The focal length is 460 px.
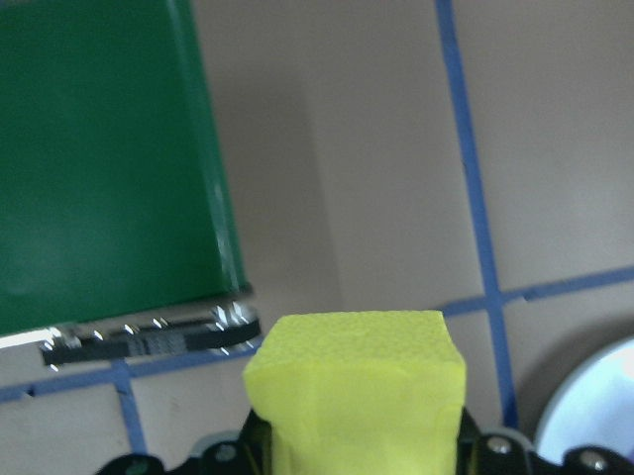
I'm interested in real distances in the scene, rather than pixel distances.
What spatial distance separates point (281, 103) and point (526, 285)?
0.629 feet

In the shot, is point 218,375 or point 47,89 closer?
point 47,89

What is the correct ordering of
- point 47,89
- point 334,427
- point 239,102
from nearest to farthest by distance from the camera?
point 334,427 < point 47,89 < point 239,102

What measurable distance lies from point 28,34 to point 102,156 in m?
0.062

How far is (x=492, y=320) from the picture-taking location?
0.295m

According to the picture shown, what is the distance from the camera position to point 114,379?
0.951ft

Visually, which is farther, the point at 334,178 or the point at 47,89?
the point at 334,178

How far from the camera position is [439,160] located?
0.283 m

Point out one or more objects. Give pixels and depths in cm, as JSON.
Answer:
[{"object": "block", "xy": [357, 391], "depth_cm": 12.6}]

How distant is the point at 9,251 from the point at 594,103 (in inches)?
13.12

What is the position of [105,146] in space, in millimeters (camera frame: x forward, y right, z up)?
(208, -98, 41)

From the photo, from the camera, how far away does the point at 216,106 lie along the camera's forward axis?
274 mm

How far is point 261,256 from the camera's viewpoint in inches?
11.20

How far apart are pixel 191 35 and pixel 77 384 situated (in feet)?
0.730

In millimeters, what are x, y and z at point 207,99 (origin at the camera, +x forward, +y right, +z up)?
(215, -53, 65)

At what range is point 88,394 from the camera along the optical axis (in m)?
0.290

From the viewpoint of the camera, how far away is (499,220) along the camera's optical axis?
0.288 metres

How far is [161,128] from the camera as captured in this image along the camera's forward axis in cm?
20.8
